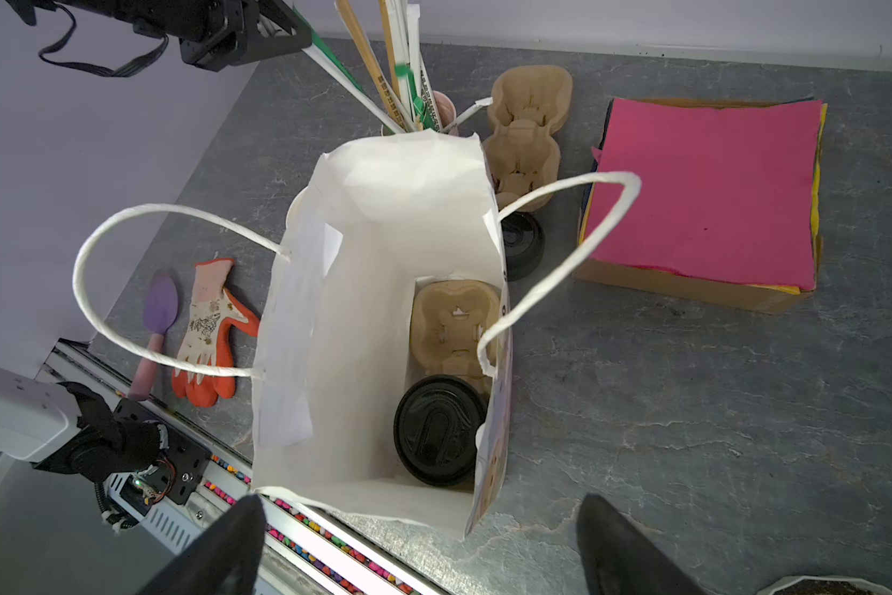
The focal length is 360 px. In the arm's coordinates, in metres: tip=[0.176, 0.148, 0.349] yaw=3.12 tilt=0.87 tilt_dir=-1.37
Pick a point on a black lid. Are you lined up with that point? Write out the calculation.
Black lid: at (440, 412)
Going straight down, the gripper lands at: (496, 481)
Error right in the image ≈ -0.037 m
Error up in the image ≈ 0.055 m
Image right, in the arm's axes = (cos(yaw), sin(yaw)) = (cos(3.12), sin(3.12)) = (-1.000, 0.022)
Image up, in the arm's axes = (-sin(yaw), cos(yaw)) = (-0.022, -1.000)
Move = error right × image right + error up × image up = -0.037 × (-1.000, 0.022) + 0.055 × (-0.022, -1.000) = (0.036, -0.056) m
Target = tip + move = (0.176, 0.148) + (0.036, -0.056) = (0.212, 0.092) m
Distance to move = √(0.036² + (-0.056)²) = 0.067 m
Lined up (within 0.02 m)? 0.067 ≥ 0.02, so no
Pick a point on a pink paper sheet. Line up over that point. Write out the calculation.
Pink paper sheet: at (715, 222)
Going straight down, the gripper lands at: (496, 481)
Error right in the image ≈ 0.245 m
Error up in the image ≈ 0.238 m
Image right, in the arm's axes = (cos(yaw), sin(yaw)) = (cos(3.12), sin(3.12)) = (-1.000, 0.022)
Image up, in the arm's axes = (-sin(yaw), cos(yaw)) = (-0.022, -1.000)
Move = error right × image right + error up × image up = 0.245 × (-1.000, 0.022) + 0.238 × (-0.022, -1.000) = (-0.250, -0.233) m
Target = tip + move = (0.176, 0.148) + (-0.250, -0.233) = (-0.074, -0.085) m
Distance to move = √((-0.250)² + (-0.233)²) = 0.342 m
Lined up already (within 0.02 m)? 0.342 ≥ 0.02, so no
